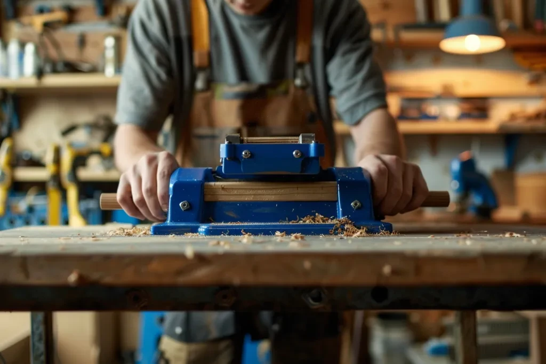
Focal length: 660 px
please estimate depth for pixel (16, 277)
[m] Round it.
0.92
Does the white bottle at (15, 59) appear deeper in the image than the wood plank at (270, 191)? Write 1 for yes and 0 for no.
1
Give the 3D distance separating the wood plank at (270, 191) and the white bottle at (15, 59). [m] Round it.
2.20
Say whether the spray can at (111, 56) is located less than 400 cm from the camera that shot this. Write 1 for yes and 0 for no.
1
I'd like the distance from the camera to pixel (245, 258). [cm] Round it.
91
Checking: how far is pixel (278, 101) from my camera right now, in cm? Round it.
177
